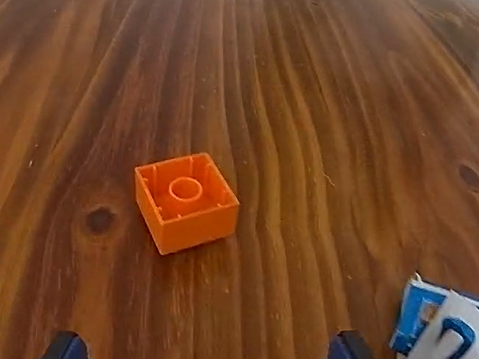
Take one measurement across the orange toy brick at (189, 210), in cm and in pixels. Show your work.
Actual size ~ 3.7 cm
Opposite edges: (174, 158), (200, 243)
Size in the image = sqrt((200 - 174)**2 + (243 - 158)**2) = 89 px
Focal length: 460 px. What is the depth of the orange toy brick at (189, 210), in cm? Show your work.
Depth = focal length * actual size / size in the image = 460 * 3.7 / 89 = 19.1 cm
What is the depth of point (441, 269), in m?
0.19
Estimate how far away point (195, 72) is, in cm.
27.6
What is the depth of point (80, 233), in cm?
18.6
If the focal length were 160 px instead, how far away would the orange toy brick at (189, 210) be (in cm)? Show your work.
Depth = focal length * actual size / size in the image = 160 * 3.7 / 89 = 6.7 cm
